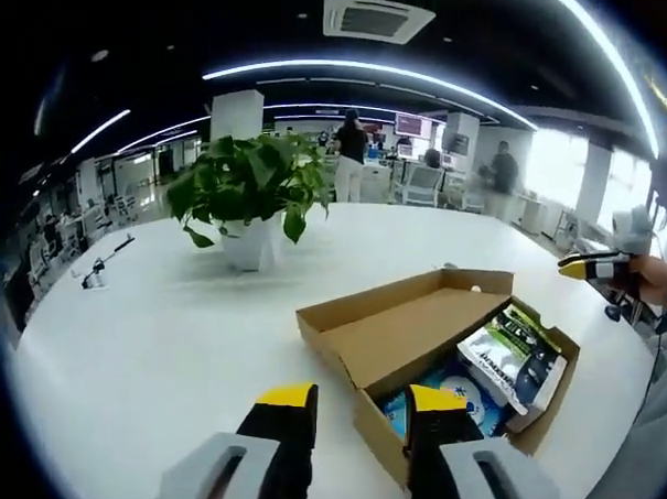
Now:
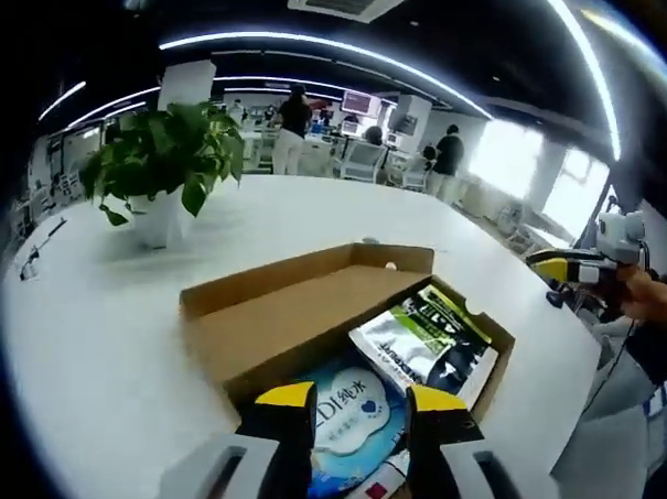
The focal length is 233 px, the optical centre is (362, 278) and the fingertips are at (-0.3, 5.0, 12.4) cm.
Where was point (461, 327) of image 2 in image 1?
[537, 340]
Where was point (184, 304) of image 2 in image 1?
[303, 322]
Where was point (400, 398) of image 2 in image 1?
[492, 400]
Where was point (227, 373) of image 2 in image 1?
[367, 380]
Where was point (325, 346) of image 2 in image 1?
[435, 358]
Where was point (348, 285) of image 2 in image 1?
[445, 306]
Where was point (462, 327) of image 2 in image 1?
[538, 340]
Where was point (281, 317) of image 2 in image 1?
[398, 333]
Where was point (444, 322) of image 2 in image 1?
[525, 335]
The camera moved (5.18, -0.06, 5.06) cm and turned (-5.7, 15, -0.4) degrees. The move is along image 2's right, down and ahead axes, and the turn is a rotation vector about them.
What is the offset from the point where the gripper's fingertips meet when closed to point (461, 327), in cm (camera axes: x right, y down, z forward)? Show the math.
In image 1: (537, 340)
Lens distortion: too large to triangulate
Estimated depth ≈ 26.8 cm
Right of the camera ≈ 12.4 cm
Down from the camera ≈ 6.2 cm
From the fingertips = (right, down, depth) − fingertips = (12.4, 6.2, 26.8) − (-0.3, 5.0, 12.4) = (12.7, 1.2, 14.4) cm
Between the fingers? no
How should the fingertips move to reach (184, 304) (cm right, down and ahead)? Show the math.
In image 1: (303, 322)
Lens distortion: too large to triangulate
Estimated depth ≈ 21.5 cm
Right of the camera ≈ -21.1 cm
Down from the camera ≈ 3.1 cm
From the fingertips = (right, down, depth) − fingertips = (-21.1, 3.1, 21.5) − (-0.3, 5.0, 12.4) = (-20.8, -1.9, 9.1) cm
Between the fingers? no
